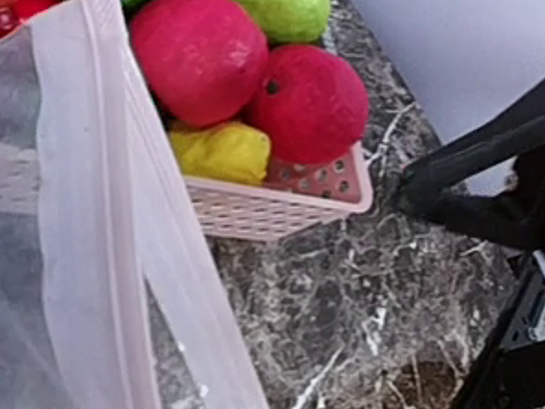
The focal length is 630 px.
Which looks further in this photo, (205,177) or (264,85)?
(264,85)

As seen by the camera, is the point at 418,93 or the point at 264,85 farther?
the point at 418,93

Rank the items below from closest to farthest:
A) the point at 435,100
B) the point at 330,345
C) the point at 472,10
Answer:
the point at 330,345, the point at 472,10, the point at 435,100

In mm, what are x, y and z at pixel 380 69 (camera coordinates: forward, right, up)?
(657, 116, 143)

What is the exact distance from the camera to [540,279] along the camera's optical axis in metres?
0.735

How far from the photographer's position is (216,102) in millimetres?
320

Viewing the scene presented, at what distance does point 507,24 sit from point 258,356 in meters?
0.478

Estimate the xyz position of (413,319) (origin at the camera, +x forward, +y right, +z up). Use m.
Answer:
(0.526, 0.122, -0.097)

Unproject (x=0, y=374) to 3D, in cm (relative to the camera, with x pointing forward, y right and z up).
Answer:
(25.0, -11.7, -7.5)

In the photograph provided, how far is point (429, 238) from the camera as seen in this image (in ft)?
1.940

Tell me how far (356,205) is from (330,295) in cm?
10.4

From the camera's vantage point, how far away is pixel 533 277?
2.366ft

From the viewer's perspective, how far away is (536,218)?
0.681ft

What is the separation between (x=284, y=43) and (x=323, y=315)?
19.4 centimetres

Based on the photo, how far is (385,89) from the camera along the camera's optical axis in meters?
0.644

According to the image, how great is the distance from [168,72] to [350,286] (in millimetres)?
249

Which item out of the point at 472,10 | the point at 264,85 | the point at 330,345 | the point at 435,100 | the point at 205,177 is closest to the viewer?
the point at 205,177

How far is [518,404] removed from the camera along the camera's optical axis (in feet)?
1.817

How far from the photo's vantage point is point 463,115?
2.382 feet

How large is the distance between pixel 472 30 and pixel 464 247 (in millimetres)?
246

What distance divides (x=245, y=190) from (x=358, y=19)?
16.26 inches

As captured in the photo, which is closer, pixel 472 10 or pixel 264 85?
pixel 264 85

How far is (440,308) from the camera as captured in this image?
562 mm
